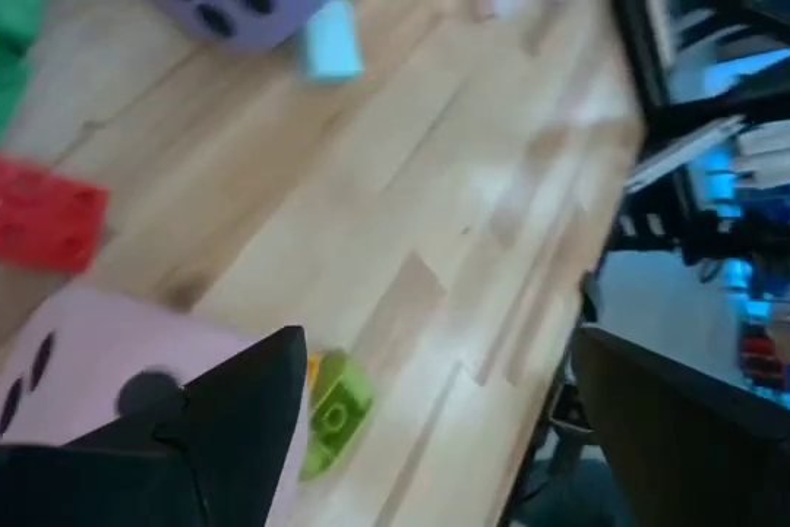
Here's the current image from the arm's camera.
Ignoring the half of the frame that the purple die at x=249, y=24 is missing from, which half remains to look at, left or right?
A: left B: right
A
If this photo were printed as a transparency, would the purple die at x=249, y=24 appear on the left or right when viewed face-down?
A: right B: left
A
